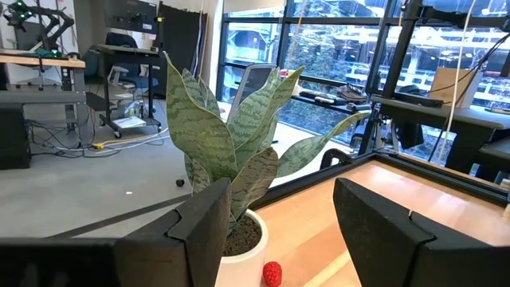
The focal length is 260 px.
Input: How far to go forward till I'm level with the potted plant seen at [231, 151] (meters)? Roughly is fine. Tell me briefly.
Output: That'd be 0.09 metres.
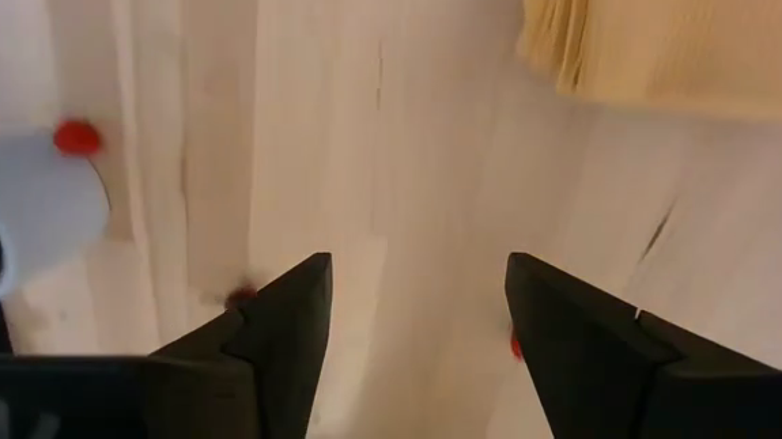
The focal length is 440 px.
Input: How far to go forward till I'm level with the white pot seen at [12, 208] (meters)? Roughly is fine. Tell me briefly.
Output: That'd be 0.13 metres.
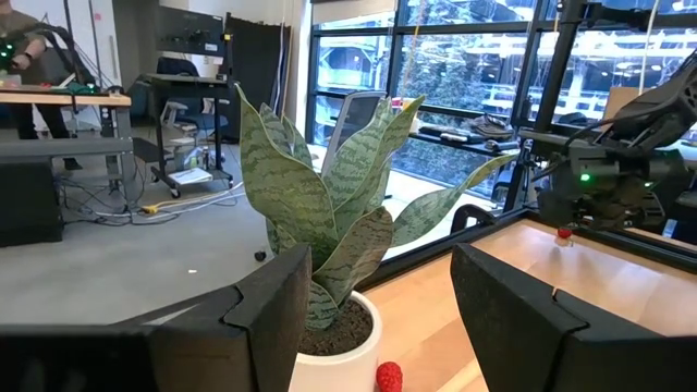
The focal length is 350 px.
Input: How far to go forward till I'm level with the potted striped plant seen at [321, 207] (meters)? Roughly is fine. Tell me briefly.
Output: That'd be 0.09 metres.
